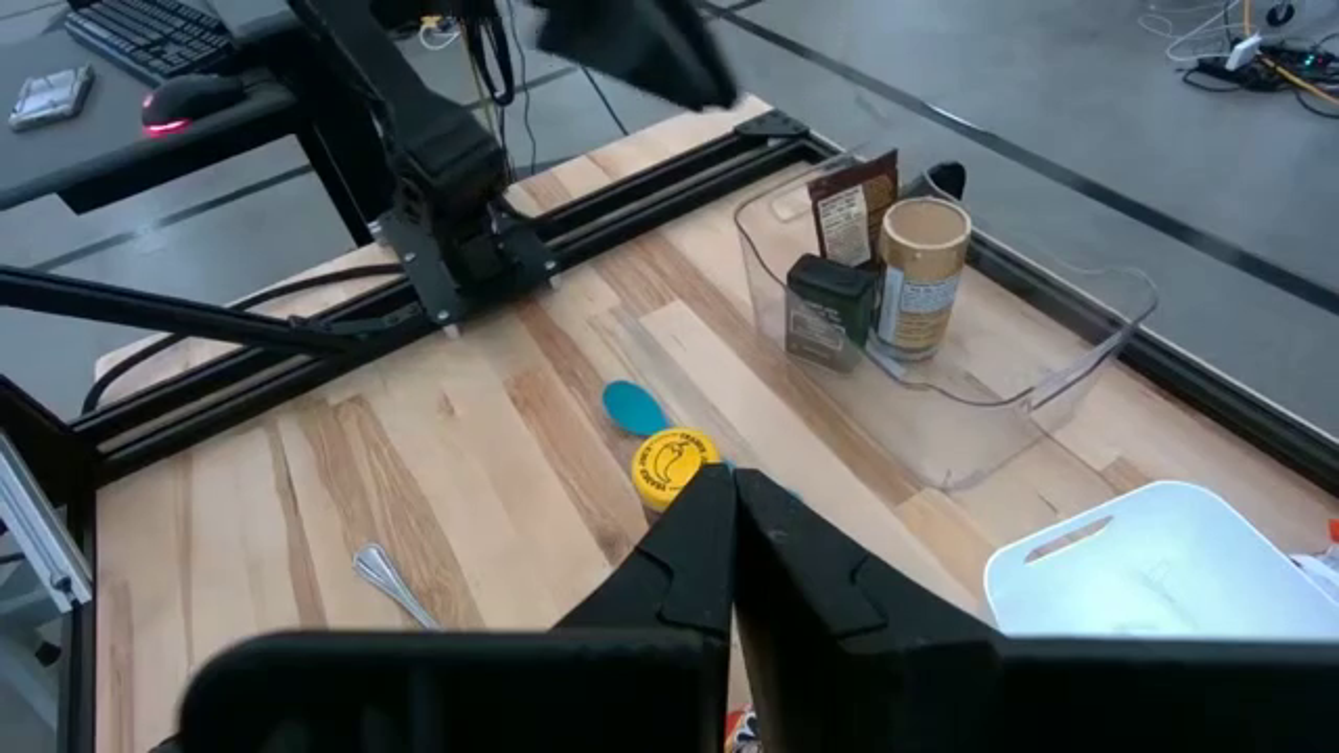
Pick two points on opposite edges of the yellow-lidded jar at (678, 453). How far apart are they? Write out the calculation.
Actual size ≈ 4.7 cm
Edges: (638, 491), (701, 433)
Apparent size = sqrt((701 - 638)^2 + (491 - 433)^2) = 86 px
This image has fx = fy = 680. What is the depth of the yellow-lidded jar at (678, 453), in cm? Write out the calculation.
Depth = focal length * actual size / apparent size = 680 * 4.7 / 86 = 37.2 cm
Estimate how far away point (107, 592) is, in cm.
48.2
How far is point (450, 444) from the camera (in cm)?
53.6
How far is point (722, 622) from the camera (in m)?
0.061
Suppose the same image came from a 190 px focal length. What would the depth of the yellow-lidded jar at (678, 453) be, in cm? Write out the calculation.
Depth = focal length * actual size / apparent size = 190 * 4.7 / 86 = 10.4 cm
